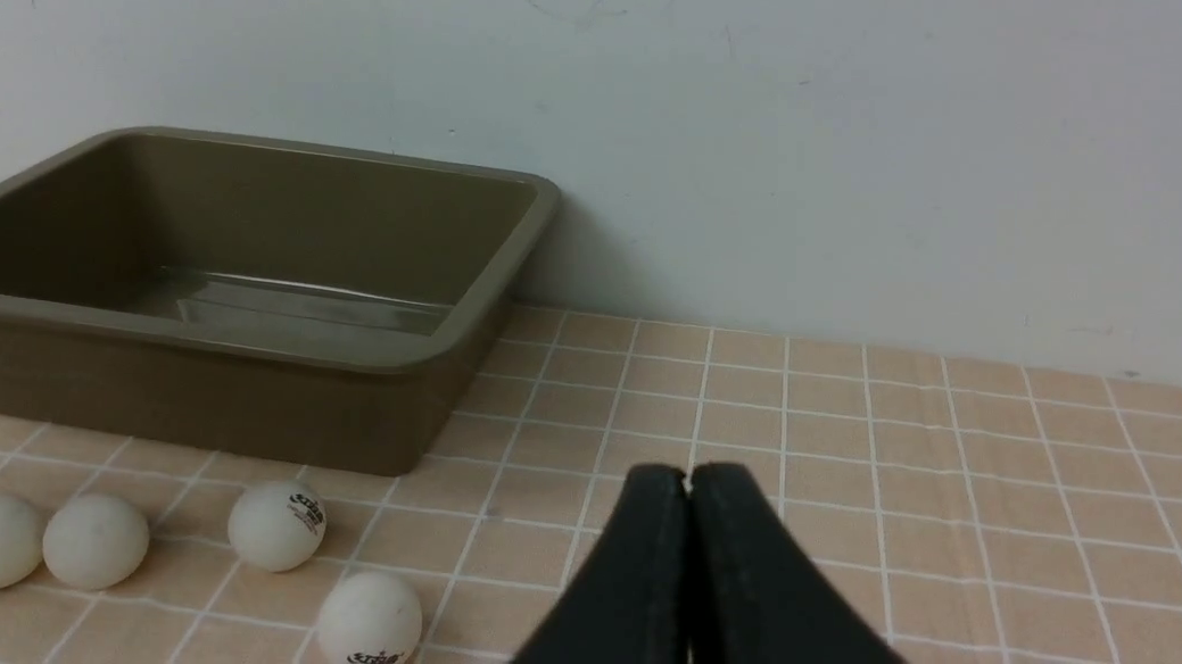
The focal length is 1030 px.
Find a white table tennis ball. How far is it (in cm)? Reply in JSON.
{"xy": [93, 546], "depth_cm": 43.3}
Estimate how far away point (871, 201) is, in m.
0.615
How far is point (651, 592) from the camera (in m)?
0.086
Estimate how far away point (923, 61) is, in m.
0.567
